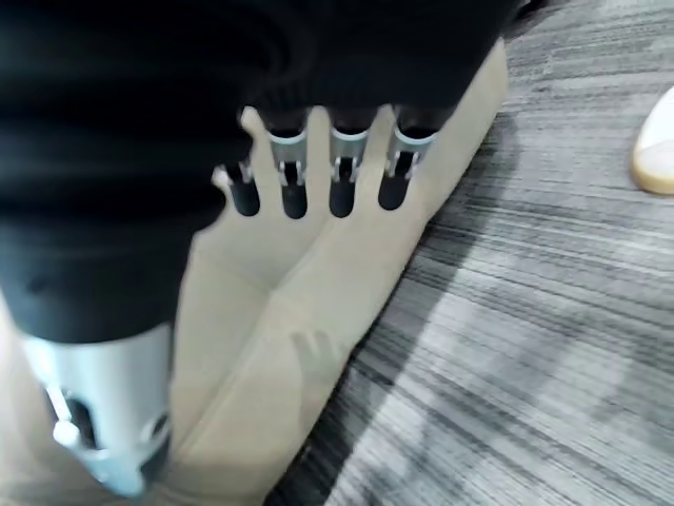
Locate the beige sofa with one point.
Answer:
[316,285]

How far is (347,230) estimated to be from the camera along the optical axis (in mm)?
372

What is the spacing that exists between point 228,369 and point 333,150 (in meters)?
0.243

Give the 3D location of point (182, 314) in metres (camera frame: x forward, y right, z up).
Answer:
(0.285, -0.118, -0.039)

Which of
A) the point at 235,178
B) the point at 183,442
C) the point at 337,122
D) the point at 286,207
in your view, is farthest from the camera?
the point at 183,442

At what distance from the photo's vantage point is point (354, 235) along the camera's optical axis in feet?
1.237

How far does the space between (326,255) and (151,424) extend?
0.937ft

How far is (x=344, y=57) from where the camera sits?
65mm

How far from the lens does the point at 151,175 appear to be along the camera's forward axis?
59 mm

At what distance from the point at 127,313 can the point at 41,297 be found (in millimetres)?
15

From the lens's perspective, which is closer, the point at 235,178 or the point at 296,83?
the point at 296,83

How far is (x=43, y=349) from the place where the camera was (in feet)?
0.238

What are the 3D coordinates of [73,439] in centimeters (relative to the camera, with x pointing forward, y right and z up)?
(8.1, -6.1, -4.2)

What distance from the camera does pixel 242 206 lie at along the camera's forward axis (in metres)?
0.167

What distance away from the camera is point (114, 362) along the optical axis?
0.077 m

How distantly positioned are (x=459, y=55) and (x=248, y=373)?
31.4 centimetres

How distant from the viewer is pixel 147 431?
92 millimetres

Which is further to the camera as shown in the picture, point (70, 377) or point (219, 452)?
point (219, 452)
